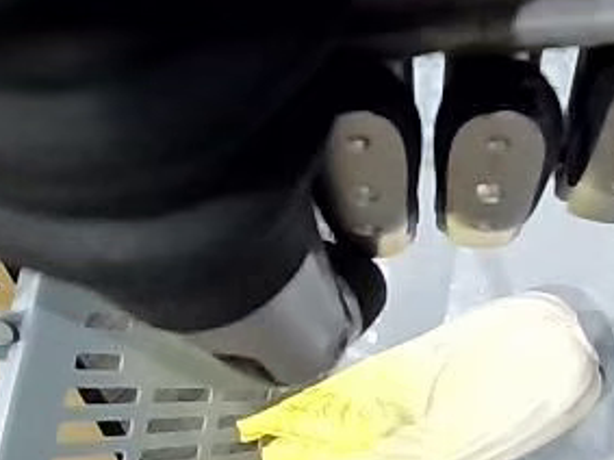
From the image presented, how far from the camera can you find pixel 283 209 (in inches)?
3.04

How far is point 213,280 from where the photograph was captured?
7.9 cm

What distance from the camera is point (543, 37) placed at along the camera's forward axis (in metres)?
0.070

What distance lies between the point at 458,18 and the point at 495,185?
0.036m

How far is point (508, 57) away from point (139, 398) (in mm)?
271

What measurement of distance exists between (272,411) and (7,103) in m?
0.303

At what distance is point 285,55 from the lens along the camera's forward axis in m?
0.064

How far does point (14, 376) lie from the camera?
27.3cm

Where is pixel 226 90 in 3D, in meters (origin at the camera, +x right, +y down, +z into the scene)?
(-0.007, -0.013, 0.062)

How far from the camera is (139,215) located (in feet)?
0.230

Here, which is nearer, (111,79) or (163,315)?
(111,79)

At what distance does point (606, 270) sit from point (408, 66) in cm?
27.1

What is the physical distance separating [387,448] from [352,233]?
9.13 inches

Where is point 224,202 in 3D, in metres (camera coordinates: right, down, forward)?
(-0.009, -0.003, 0.072)

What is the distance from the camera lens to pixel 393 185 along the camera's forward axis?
9.7 cm

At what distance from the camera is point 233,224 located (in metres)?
0.073

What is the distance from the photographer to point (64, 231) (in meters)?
0.072

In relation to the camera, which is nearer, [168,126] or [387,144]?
[168,126]

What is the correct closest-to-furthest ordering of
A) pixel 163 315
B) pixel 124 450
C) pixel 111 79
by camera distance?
1. pixel 111 79
2. pixel 163 315
3. pixel 124 450

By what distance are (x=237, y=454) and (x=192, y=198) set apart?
1.016ft

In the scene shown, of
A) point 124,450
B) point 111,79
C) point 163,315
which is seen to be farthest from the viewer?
point 124,450

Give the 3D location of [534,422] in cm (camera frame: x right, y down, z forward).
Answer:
(11.0, 9.2, 30.2)

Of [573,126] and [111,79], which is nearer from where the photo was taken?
[111,79]
